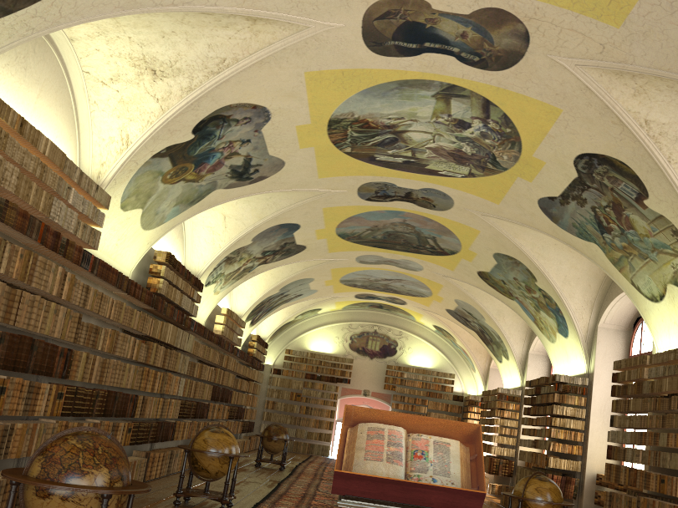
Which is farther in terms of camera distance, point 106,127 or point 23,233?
point 106,127

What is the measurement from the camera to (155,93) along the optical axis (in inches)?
467

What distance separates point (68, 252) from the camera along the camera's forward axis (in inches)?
433

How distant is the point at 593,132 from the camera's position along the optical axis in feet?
39.5

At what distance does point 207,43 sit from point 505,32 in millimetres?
4322

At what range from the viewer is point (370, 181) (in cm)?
1770

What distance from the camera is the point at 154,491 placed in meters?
14.2

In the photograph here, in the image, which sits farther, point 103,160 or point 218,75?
point 103,160

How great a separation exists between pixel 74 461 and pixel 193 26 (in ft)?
21.6

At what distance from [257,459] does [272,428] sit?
1.07 m

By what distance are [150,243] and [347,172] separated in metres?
4.64

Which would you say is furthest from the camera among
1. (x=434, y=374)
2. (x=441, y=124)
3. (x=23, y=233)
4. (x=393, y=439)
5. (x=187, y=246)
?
(x=434, y=374)

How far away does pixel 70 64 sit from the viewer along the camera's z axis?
1150 cm

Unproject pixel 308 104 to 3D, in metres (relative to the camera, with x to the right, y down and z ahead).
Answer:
(-0.53, -2.66, 13.27)

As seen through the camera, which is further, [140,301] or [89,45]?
[140,301]

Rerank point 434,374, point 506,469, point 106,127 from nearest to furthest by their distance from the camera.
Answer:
point 106,127 → point 506,469 → point 434,374

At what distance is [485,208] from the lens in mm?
17699

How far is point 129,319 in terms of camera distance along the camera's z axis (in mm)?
14175

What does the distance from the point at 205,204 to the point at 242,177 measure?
108cm

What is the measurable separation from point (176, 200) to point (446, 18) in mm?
7088

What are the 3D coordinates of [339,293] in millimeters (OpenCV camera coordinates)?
(7, 1767, 32922)

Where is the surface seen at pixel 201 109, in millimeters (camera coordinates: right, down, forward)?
(-2265, -2371, 12378)

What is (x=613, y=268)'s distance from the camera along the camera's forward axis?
15.6 metres
